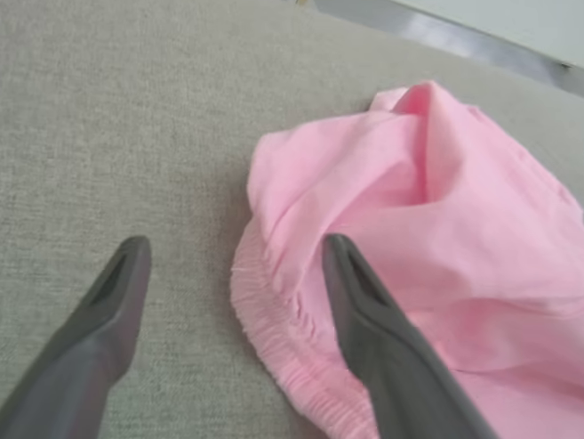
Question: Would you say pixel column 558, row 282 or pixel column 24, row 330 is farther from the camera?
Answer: Pixel column 558, row 282.

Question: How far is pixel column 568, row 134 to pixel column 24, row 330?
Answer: Around 43.5 centimetres.

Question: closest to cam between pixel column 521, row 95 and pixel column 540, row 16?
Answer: Pixel column 521, row 95.

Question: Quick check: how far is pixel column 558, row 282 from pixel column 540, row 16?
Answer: Around 133.7 centimetres.

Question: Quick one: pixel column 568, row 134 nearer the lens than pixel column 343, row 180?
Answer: No.

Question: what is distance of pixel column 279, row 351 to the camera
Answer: Around 15.2 centimetres.

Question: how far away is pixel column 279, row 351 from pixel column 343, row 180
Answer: Around 6.2 centimetres.

